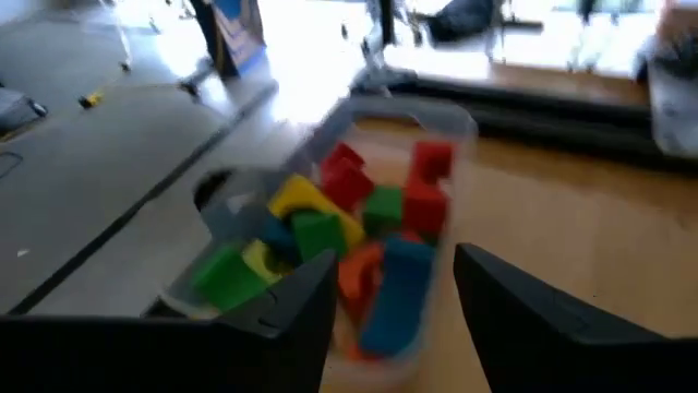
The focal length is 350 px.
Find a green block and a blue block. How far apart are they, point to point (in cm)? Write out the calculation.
Green block: at (229, 284), depth ≈ 20.3 cm
Blue block: at (390, 328), depth ≈ 18.2 cm
Offset across the image ≈ 9.2 cm
Depth offset = 20.3 − 18.2 = 2.1 cm
Distance = √(offset across the image² + depth offset²) = √(9.2² + 2.1²) = 9.4 cm
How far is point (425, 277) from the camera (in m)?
0.185
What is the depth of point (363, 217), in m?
0.251
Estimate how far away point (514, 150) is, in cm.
33.6
